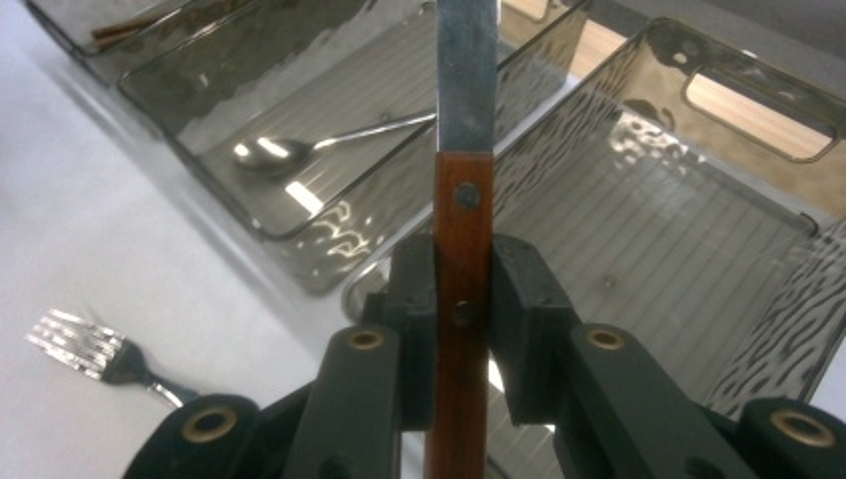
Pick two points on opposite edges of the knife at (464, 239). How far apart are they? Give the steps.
Real size ≈ 1.1 cm
Edges: (435, 238), (489, 240)
Apparent size = sqrt((489 - 435)^2 + (240 - 238)^2) = 54 px
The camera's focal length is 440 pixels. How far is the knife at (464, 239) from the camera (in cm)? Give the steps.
Depth = focal length * real size / apparent size = 440 * 1.1 / 54 = 9.0 cm
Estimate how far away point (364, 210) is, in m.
0.228
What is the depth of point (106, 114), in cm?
33.3
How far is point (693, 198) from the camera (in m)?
0.288
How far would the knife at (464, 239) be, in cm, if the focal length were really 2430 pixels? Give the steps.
Depth = focal length * real size / apparent size = 2430 * 1.1 / 54 = 49.5 cm
